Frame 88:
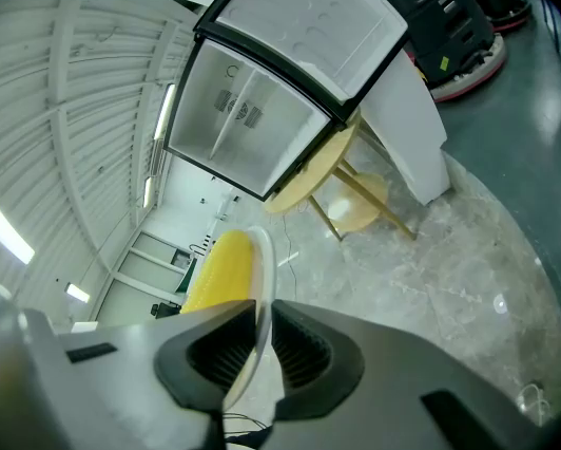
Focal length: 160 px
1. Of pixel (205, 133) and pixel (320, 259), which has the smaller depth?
Pixel (205, 133)
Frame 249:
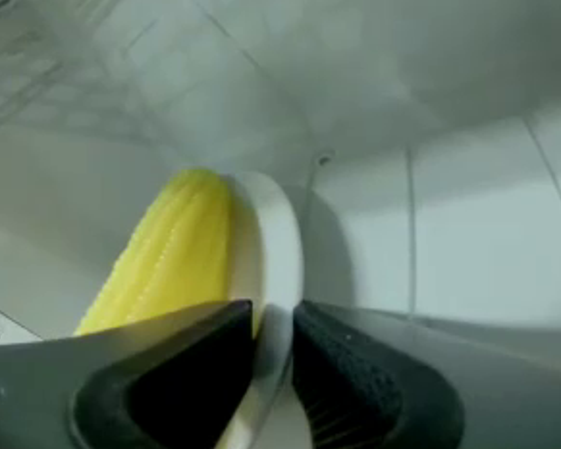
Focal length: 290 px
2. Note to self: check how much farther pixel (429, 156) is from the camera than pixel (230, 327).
4.7 centimetres
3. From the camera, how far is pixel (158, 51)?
19.3 centimetres
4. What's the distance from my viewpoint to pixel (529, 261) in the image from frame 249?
9.2 centimetres
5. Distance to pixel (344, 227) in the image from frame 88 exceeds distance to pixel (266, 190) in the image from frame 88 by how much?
21.9 centimetres
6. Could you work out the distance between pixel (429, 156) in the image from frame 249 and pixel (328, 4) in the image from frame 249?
10.6 centimetres
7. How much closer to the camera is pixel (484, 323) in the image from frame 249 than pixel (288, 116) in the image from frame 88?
50.3 centimetres
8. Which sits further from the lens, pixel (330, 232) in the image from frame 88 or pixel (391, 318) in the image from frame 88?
Pixel (330, 232) in the image from frame 88
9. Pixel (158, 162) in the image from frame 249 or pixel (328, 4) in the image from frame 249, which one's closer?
Pixel (328, 4) in the image from frame 249
